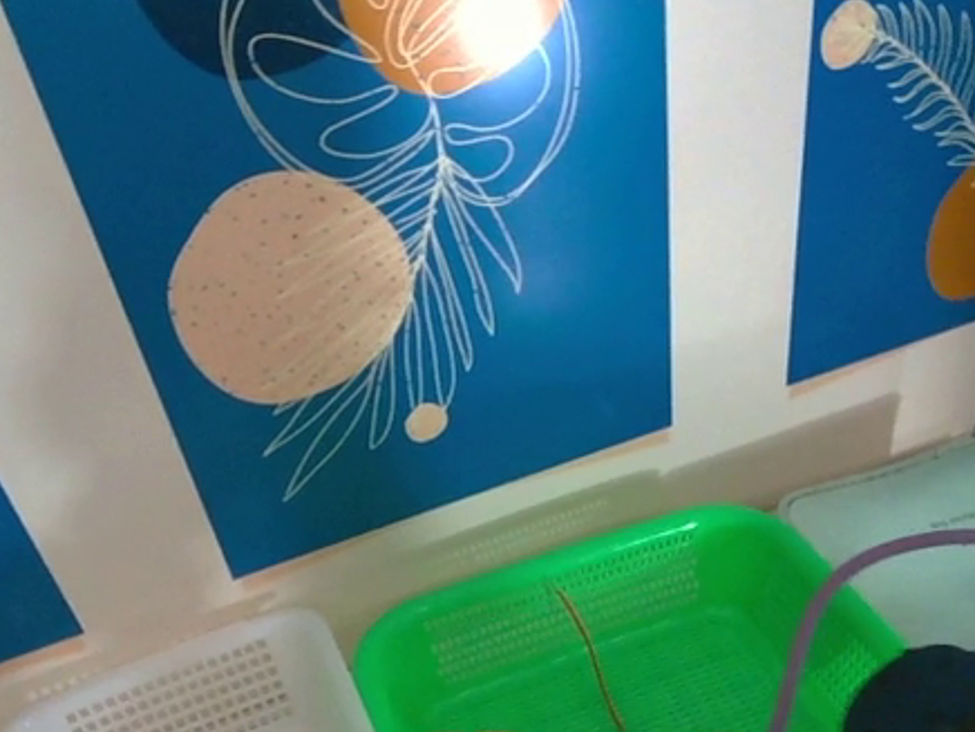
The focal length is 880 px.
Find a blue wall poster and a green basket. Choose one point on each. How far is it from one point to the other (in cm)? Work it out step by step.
Blue wall poster: pixel (363, 144), depth ≈ 58.7 cm
Green basket: pixel (692, 601), depth ≈ 78.1 cm
Offset in the image plane ≈ 43.3 cm
Depth offset = 78.1 - 58.7 = 19.4 cm
Straight-line distance = sqrt(offset in the image plane^2 + depth offset^2) = sqrt(43.3^2 + 19.4^2) = 47.4 cm
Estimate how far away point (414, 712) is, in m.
0.720
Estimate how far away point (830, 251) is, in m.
0.772
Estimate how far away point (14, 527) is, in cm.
63.9
